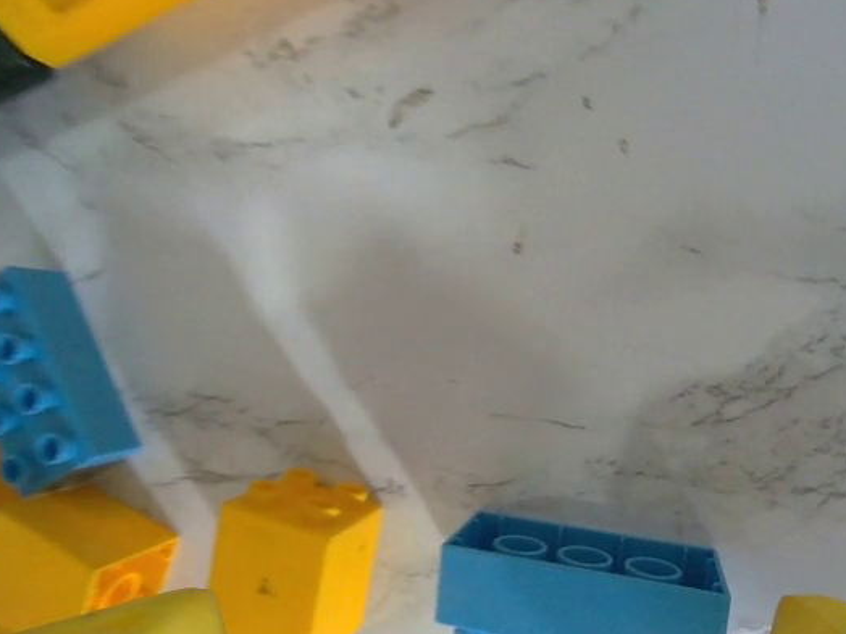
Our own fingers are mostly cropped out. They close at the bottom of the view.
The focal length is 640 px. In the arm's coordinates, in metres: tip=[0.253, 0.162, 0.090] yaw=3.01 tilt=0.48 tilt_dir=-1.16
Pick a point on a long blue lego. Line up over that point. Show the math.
Long blue lego: at (54, 417)
Going straight down, the gripper lands at: (575, 511)
Error right in the image ~ -0.149 m
Error up in the image ~ 0.023 m
Image right, in the arm's axes = (cos(yaw), sin(yaw)) = (cos(3.01), sin(3.01)) = (-0.991, 0.131)
Image up, in the arm's axes = (-sin(yaw), cos(yaw)) = (-0.131, -0.991)
Move = error right * image right + error up * image up = -0.149 * (-0.991, 0.131) + 0.023 * (-0.131, -0.991) = (0.145, -0.042) m
New position = tip + move = (0.253, 0.162) + (0.145, -0.042) = (0.398, 0.120) m
Length of the move = sqrt(0.145**2 + (-0.042)**2) = 0.151 m
Already lined up (within 0.02 m)? 0.151 >= 0.02, so no
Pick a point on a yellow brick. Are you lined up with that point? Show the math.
Yellow brick: at (294, 550)
Going straight down, the gripper lands at: (575, 511)
Error right in the image ~ -0.063 m
Error up in the image ~ -0.007 m
Image right, in the arm's axes = (cos(yaw), sin(yaw)) = (cos(3.01), sin(3.01)) = (-0.991, 0.131)
Image up, in the arm's axes = (-sin(yaw), cos(yaw)) = (-0.131, -0.991)
Move = error right * image right + error up * image up = -0.063 * (-0.991, 0.131) + (-0.007) * (-0.131, -0.991) = (0.063, -0.001) m
New position = tip + move = (0.253, 0.162) + (0.063, -0.001) = (0.316, 0.161) m
Length of the move = sqrt(0.063**2 + (-0.001)**2) = 0.063 m
Lined up (within 0.02 m)? 0.063 >= 0.02, so no
